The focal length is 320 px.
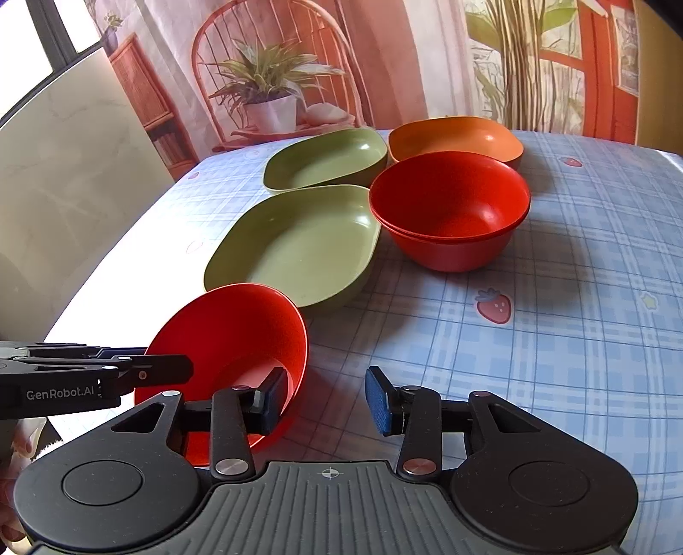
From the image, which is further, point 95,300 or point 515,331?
point 95,300

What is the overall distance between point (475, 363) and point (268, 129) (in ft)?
2.259

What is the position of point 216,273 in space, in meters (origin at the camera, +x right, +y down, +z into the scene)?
(-0.098, -0.021, 0.264)

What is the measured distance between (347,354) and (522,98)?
515mm

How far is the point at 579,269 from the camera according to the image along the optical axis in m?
0.190

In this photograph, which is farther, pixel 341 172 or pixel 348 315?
pixel 341 172

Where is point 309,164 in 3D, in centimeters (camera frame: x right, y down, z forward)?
(-2.7, -18.0, 40.6)

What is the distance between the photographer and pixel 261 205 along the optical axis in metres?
0.311

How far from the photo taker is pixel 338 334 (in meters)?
0.220

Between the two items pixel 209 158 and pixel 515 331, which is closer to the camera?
pixel 515 331

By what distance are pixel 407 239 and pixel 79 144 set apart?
117.1 cm

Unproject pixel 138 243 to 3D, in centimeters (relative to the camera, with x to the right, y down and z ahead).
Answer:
(-31.3, -8.7, 44.9)

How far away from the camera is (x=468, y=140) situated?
34.4 cm

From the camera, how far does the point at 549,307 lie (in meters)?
0.182

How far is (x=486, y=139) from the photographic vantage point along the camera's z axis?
328 millimetres

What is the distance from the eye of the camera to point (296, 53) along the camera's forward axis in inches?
18.97

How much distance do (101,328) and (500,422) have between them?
40.5cm

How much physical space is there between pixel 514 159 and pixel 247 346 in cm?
28.7

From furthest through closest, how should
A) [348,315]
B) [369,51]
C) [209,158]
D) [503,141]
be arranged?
[209,158], [369,51], [503,141], [348,315]

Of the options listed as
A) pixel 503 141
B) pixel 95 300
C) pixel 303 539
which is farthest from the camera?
pixel 95 300

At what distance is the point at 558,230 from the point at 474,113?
0.360 m

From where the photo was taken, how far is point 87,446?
2.00 inches

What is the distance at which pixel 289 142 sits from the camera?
523mm
